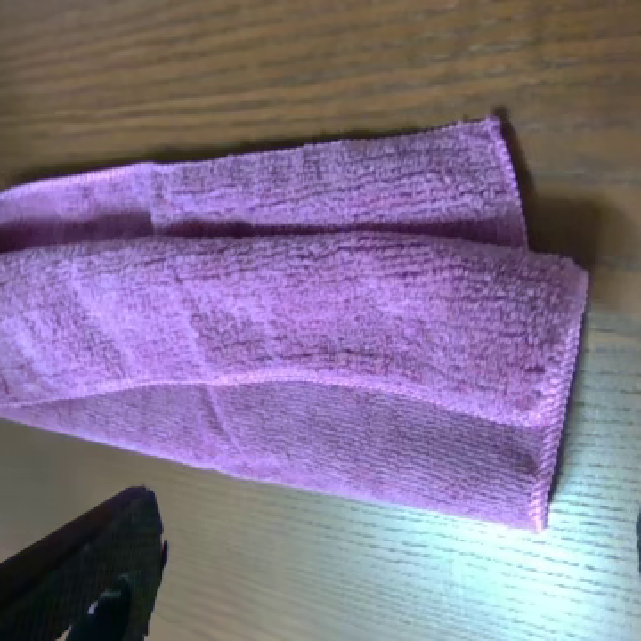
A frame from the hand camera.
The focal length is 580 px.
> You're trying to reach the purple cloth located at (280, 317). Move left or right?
left
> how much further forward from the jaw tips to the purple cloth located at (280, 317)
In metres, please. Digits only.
0.111
